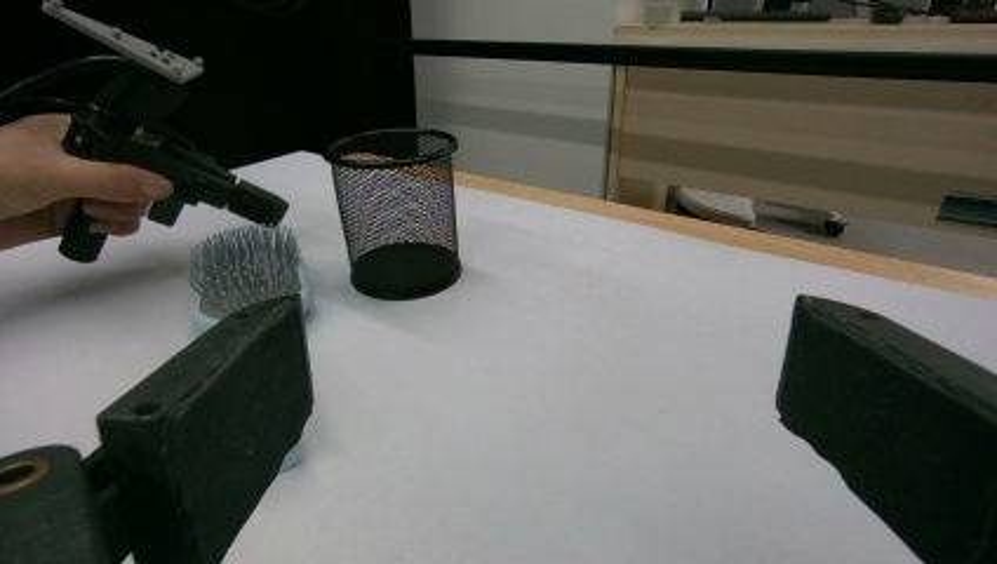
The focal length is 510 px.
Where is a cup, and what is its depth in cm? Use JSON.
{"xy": [393, 163], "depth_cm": 30.4}
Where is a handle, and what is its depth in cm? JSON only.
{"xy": [81, 245], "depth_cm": 35.7}
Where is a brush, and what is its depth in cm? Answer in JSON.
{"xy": [248, 264], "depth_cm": 33.3}
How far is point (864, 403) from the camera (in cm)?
7.5
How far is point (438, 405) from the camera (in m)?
0.26
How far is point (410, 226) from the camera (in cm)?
33.2
